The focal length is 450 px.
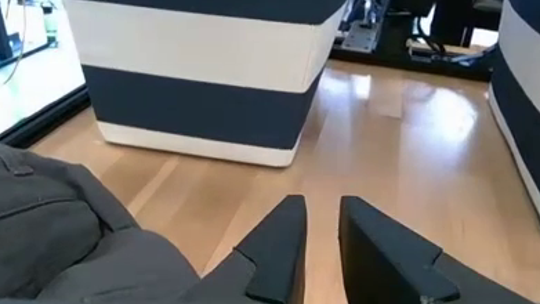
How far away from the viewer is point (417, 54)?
0.759 meters

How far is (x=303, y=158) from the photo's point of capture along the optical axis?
49.5cm

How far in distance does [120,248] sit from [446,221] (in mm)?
288

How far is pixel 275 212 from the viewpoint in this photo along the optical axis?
9.3cm

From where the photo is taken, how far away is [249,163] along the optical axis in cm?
47.8

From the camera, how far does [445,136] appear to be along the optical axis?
1.821 ft

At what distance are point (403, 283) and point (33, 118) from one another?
0.512m

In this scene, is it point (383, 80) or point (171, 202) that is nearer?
point (171, 202)

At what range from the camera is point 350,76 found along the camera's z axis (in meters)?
0.706

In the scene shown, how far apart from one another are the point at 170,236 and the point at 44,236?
124mm

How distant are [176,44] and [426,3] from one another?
45.2 centimetres

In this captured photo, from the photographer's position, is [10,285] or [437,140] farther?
[437,140]

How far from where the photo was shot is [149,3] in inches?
15.07

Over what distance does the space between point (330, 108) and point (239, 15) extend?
0.258 m

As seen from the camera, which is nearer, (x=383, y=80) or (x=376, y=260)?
(x=376, y=260)

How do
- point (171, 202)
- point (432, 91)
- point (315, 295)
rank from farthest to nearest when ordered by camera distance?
point (432, 91) → point (171, 202) → point (315, 295)

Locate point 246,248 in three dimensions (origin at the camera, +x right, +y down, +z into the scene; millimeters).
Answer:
(-4, 16, 77)

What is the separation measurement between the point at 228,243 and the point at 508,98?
0.382 meters

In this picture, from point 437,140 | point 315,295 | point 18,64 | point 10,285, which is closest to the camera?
point 10,285

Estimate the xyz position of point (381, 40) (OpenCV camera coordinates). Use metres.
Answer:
(0.188, -0.187, 0.747)

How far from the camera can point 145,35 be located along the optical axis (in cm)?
40.5

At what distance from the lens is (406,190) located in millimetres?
453

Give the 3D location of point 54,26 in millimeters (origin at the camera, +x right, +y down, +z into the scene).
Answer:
(-1606, -932, 3298)
